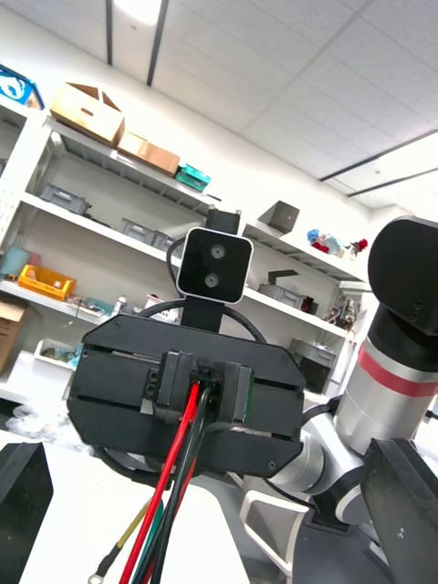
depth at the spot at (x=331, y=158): 120.6 in
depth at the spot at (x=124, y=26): 94.4 in
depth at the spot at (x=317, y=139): 113.8 in
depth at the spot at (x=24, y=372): 88.8 in
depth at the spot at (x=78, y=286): 103.9 in
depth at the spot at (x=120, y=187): 110.6 in
